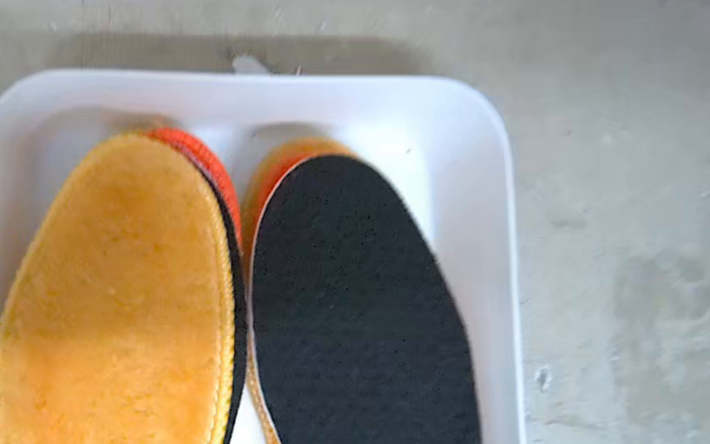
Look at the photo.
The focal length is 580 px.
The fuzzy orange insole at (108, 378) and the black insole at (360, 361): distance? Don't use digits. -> nine centimetres
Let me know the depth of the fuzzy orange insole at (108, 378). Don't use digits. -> eighteen centimetres
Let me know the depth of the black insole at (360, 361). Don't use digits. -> twenty-two centimetres
